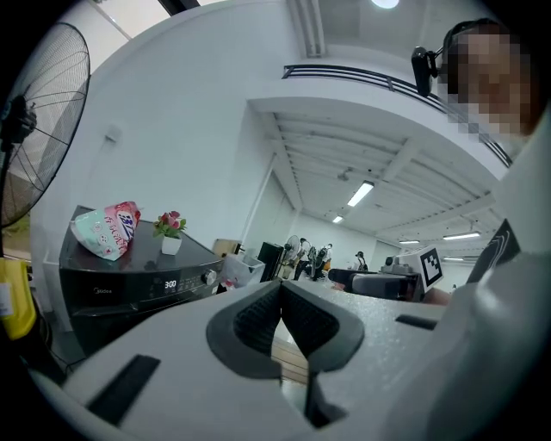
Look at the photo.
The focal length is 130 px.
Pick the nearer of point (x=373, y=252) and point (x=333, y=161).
Point (x=333, y=161).
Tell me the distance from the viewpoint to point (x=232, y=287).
1.36 meters.
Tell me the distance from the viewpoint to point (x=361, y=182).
2.40 meters.
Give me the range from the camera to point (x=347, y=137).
1.57 meters.
